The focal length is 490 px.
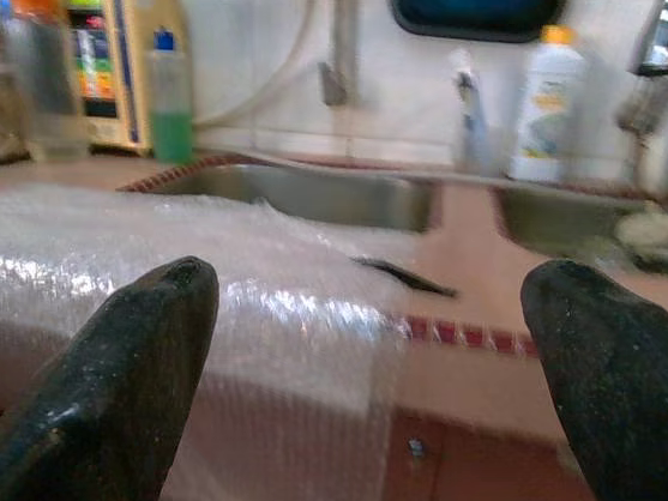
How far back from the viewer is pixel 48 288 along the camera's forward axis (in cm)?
39.0

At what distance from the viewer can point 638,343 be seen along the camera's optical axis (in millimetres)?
68

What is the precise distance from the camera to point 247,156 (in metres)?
0.857

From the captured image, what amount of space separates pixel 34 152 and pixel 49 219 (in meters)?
0.376

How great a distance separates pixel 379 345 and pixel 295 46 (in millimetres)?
669

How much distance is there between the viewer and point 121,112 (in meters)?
0.771

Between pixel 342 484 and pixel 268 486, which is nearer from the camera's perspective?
pixel 342 484

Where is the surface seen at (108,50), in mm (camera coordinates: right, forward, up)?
(-353, 736, 312)

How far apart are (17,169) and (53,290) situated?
0.448 m

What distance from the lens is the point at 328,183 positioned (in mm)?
823

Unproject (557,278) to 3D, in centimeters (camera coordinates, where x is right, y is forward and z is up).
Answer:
(4.3, 9.3, -0.5)

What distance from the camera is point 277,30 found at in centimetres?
84.0

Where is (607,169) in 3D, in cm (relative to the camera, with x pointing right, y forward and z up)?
(45.6, 80.2, 13.5)

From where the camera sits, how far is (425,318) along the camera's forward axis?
35.3 centimetres

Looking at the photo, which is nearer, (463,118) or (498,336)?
(498,336)

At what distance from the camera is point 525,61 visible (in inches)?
30.48

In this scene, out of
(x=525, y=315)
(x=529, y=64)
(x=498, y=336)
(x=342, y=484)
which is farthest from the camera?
(x=529, y=64)

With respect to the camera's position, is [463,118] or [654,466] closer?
[654,466]

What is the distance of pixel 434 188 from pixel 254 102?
0.394 metres

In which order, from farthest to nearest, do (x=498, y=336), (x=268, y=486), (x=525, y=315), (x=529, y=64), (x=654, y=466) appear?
(x=529, y=64), (x=268, y=486), (x=498, y=336), (x=525, y=315), (x=654, y=466)

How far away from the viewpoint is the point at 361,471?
0.370 metres

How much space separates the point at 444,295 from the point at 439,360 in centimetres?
6.7

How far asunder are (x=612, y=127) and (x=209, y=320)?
2.815 feet
